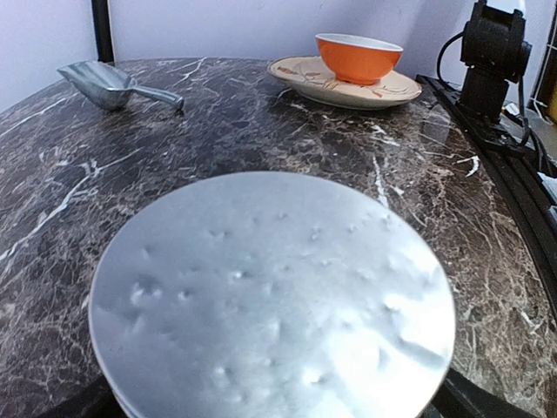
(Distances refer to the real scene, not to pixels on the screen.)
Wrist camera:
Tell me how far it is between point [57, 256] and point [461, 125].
approximately 0.421 m
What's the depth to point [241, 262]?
approximately 0.065 m
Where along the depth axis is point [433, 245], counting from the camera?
approximately 0.159 m
